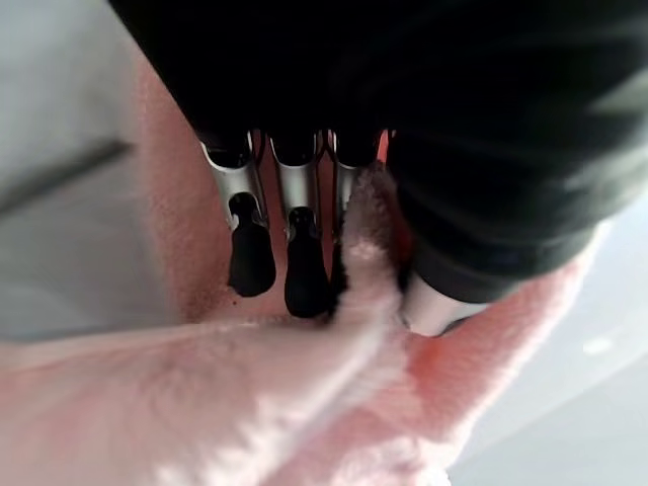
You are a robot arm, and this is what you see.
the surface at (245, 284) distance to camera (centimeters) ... 13.4
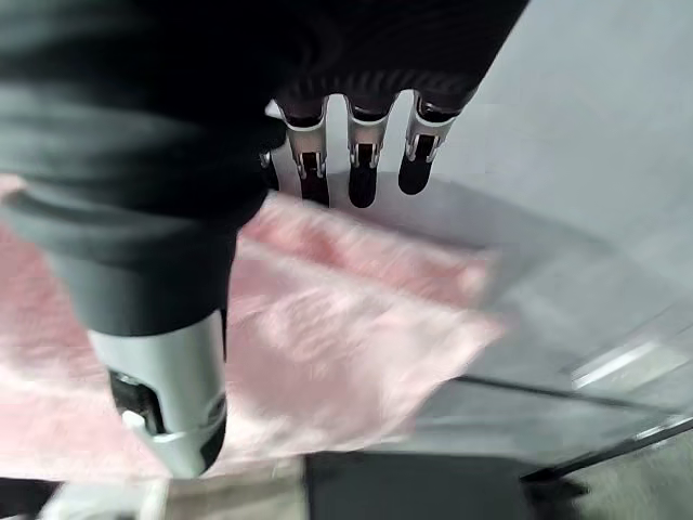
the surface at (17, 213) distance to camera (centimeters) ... 5.3
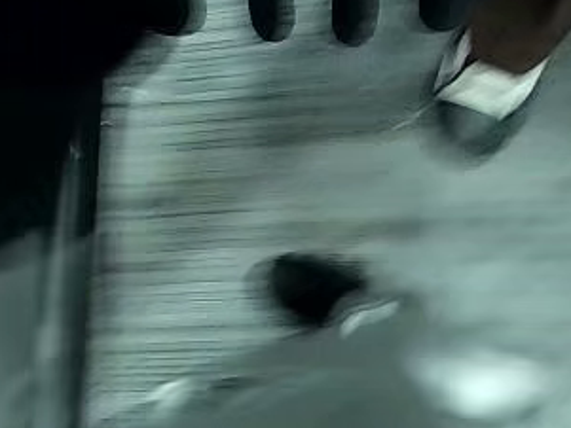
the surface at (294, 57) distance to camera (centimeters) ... 62.2
